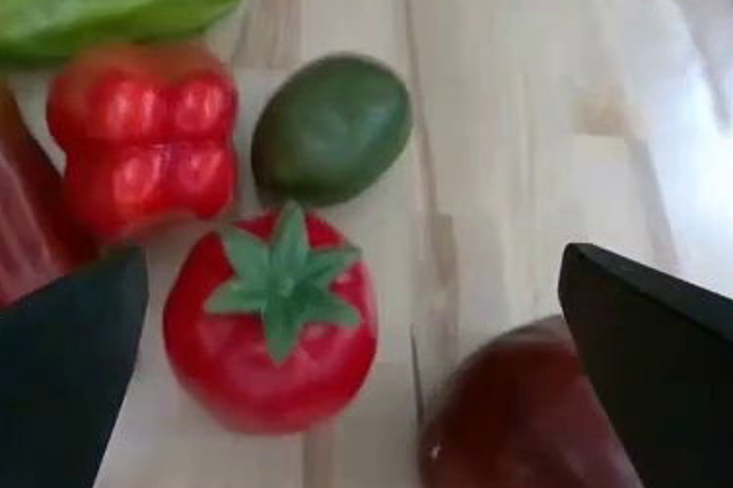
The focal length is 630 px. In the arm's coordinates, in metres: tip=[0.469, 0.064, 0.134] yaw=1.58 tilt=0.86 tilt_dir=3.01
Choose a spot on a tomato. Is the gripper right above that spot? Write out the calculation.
Tomato: at (271, 319)
Spot straight below the gripper: (304, 363)
Offset right in the image: about -0.010 m
Offset up in the image: about 0.011 m
Image right, in the arm's axes = (cos(yaw), sin(yaw)) = (cos(1.58), sin(1.58)) = (-0.009, 1.000)
Image up, in the arm's axes = (-sin(yaw), cos(yaw)) = (-1.000, -0.009)
Move = offset right * image right + offset up * image up = -0.010 * (-0.009, 1.000) + 0.011 * (-1.000, -0.009) = (-0.011, -0.010) m
Target = tip + move = (0.469, 0.064) + (-0.011, -0.010) = (0.458, 0.054) m
Distance to move = sqrt((-0.011)^2 + (-0.010)^2) = 0.015 m
Lined up (within 0.02 m)? 0.015 < 0.02, so yes
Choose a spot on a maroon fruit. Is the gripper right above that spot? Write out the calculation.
Maroon fruit: at (527, 428)
Spot straight below the gripper: (304, 363)
Offset right in the image: about 0.064 m
Offset up in the image: about -0.016 m
Image right, in the arm's axes = (cos(yaw), sin(yaw)) = (cos(1.58), sin(1.58)) = (-0.009, 1.000)
Image up, in the arm's axes = (-sin(yaw), cos(yaw)) = (-1.000, -0.009)
Move = offset right * image right + offset up * image up = 0.064 * (-0.009, 1.000) + (-0.016) * (-1.000, -0.009) = (0.015, 0.064) m
Target = tip + move = (0.469, 0.064) + (0.015, 0.064) = (0.484, 0.128) m
Distance to move = sqrt(0.015^2 + 0.064^2) = 0.066 m
Lined up (within 0.02 m)? 0.066 >= 0.02, so no
